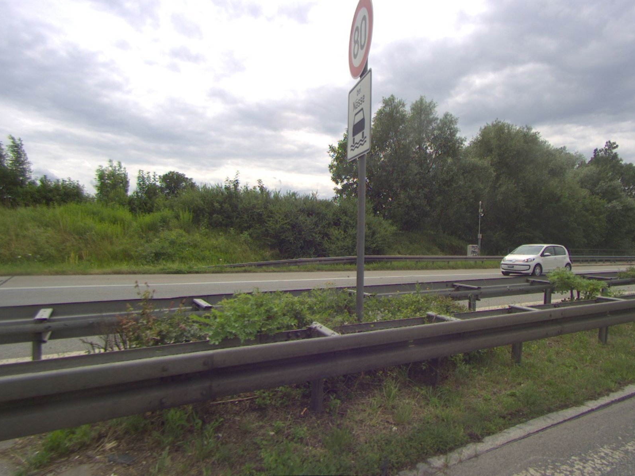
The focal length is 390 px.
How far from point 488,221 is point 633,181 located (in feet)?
153

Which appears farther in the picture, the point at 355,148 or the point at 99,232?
the point at 99,232

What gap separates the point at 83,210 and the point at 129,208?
2.82 meters

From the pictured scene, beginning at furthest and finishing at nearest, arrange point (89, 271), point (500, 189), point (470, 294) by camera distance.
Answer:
point (500, 189)
point (89, 271)
point (470, 294)

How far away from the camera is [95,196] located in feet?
71.9

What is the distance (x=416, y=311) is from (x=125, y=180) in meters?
24.2

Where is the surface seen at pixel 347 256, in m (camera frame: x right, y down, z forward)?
(1.58, 0.90, 20.38)

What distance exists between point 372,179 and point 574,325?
30994 mm

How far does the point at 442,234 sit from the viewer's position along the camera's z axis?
35.1 meters

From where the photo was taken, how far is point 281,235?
22.9 metres

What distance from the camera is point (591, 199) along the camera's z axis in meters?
41.9

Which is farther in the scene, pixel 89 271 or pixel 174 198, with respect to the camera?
pixel 174 198

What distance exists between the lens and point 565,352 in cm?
499

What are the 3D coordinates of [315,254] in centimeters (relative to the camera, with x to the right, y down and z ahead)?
(-14, 97, 2351)

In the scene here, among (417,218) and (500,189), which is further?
(500,189)

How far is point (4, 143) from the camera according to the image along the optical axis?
20.8 metres

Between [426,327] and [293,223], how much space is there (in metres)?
21.0

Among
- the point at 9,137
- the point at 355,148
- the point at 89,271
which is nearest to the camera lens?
the point at 355,148

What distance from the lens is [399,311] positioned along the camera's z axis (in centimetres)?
448

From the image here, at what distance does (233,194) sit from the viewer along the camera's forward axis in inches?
981

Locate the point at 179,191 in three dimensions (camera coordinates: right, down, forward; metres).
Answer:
(-8.63, -2.78, 24.51)

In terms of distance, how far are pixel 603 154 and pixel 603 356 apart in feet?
255

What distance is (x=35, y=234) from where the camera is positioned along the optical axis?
676 inches
